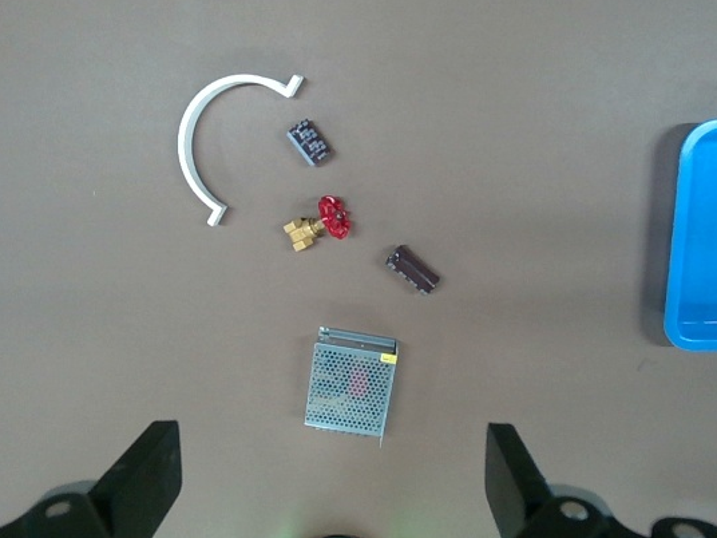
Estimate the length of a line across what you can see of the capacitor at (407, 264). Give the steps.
True size ~ 6.4 cm
Endpoints: (392, 253), (435, 287)
Size in pixels = sqrt((435 - 392)**2 + (287 - 253)**2) = 55 px
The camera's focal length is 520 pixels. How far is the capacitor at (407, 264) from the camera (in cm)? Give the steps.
Distance = focal length * true size / size in pixels = 520 * 6.4 / 55 = 60.5 cm
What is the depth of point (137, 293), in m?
0.65
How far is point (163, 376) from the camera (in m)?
0.68
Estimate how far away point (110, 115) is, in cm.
61.0
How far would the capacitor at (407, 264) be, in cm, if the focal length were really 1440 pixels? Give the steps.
Distance = focal length * true size / size in pixels = 1440 * 6.4 / 55 = 167.6 cm
